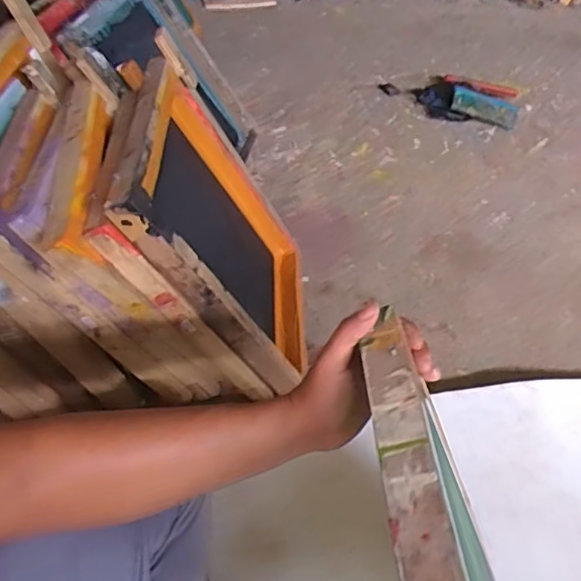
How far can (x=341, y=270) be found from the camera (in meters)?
1.12

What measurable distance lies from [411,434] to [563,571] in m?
0.52

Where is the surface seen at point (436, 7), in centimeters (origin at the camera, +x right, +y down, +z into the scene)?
(53.4, -103.4, 205.0)

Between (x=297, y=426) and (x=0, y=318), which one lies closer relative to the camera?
(x=297, y=426)

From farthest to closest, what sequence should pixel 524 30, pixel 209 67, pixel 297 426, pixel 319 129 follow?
pixel 524 30 → pixel 319 129 → pixel 209 67 → pixel 297 426

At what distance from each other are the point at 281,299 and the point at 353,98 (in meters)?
0.80

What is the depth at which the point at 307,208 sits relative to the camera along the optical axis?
1244 mm

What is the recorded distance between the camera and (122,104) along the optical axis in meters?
0.77

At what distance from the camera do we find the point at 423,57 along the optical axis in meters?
1.75

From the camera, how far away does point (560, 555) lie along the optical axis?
75.2 centimetres

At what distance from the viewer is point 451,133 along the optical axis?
1.49 m

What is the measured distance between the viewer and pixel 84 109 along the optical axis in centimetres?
71.2

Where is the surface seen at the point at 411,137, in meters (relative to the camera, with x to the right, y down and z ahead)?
(0.315, -0.399, 1.464)

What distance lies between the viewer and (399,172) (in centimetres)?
136.0

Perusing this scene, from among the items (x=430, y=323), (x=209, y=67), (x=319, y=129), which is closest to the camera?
(x=430, y=323)

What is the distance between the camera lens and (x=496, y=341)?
3.345 ft

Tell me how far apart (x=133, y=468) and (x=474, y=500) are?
53.9 centimetres

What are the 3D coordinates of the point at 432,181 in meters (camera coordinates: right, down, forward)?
(0.340, -0.262, 1.344)

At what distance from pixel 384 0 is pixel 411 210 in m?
1.24

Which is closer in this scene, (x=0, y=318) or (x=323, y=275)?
(x=0, y=318)

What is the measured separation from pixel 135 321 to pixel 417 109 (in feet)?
3.69

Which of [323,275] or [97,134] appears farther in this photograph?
[323,275]

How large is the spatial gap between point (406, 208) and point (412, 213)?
1.8cm
